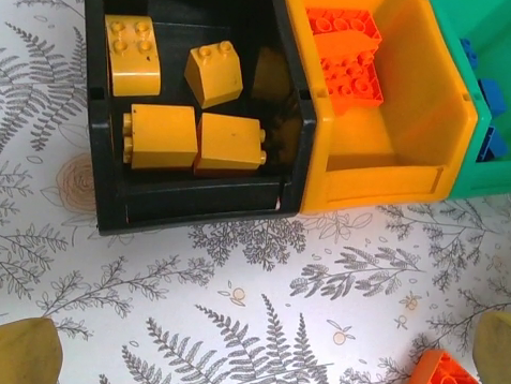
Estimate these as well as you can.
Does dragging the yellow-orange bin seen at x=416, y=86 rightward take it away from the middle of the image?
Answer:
yes
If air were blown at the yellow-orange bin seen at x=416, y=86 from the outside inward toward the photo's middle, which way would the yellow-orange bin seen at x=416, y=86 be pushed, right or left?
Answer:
left
